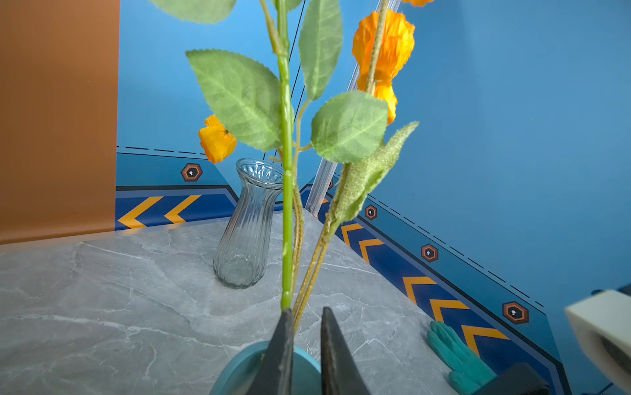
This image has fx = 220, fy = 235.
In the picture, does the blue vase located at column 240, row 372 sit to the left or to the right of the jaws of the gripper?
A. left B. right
A. left
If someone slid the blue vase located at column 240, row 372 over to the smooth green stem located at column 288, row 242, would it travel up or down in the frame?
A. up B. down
A. up
